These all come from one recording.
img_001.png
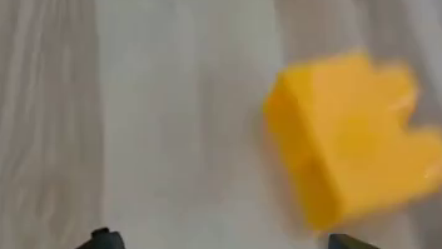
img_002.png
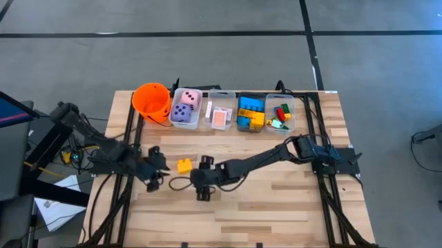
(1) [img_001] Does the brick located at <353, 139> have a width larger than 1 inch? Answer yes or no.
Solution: yes
